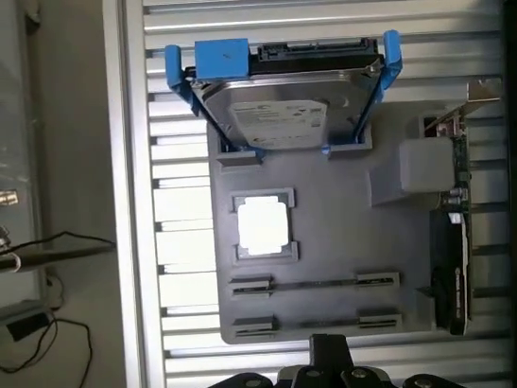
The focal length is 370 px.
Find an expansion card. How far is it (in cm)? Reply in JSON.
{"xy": [451, 285], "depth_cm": 26.9}
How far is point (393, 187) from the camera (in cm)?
23.2
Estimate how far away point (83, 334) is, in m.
1.25
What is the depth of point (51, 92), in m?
1.21
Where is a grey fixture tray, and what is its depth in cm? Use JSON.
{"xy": [324, 213], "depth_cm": 33.4}
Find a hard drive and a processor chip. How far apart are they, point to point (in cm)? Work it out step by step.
Hard drive: at (283, 114), depth ≈ 23.4 cm
Processor chip: at (264, 228), depth ≈ 32.2 cm
Gap across the image ≈ 7.4 cm
Depth gap = 32.2 - 23.4 = 8.8 cm
Distance = √(gap across the image² + depth gap²) = √(7.4² + 8.8²) = 11.5 cm
